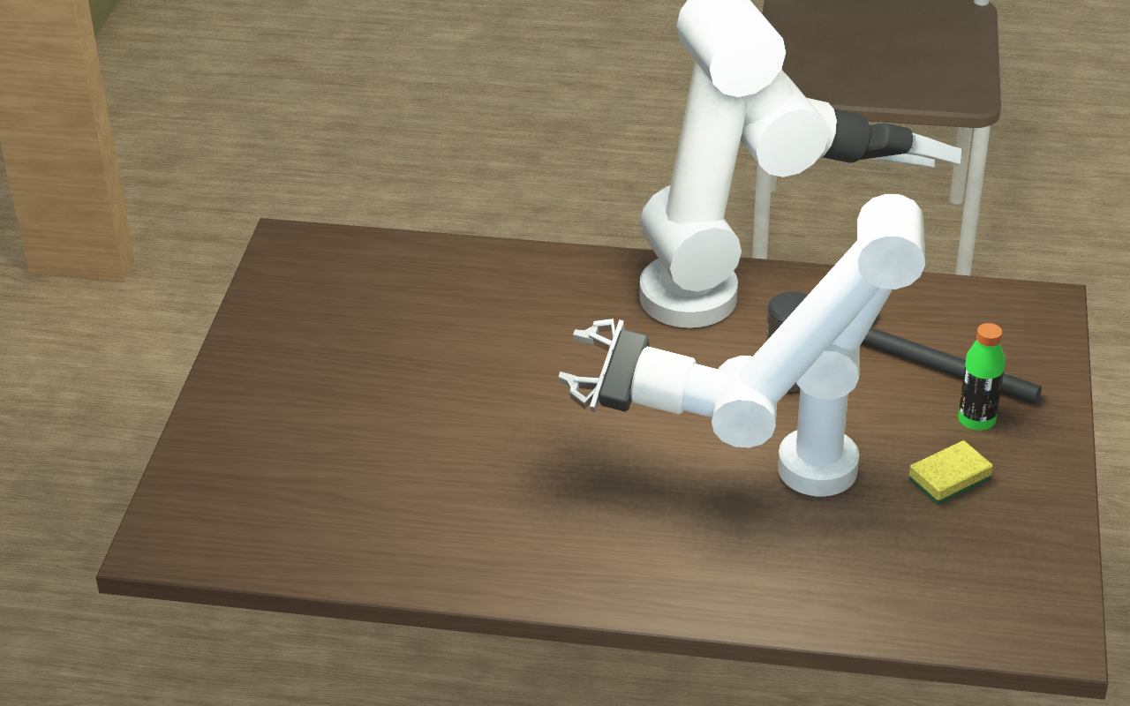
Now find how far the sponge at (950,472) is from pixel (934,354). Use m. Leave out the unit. 0.23
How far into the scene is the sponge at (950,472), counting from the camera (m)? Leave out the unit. 2.59
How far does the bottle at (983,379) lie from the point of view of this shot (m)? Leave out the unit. 2.63
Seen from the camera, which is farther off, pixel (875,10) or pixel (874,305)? pixel (875,10)
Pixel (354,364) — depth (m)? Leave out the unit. 2.80
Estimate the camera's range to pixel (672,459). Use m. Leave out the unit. 2.65
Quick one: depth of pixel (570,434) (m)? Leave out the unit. 2.69
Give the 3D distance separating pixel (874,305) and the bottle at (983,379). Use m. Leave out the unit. 0.28
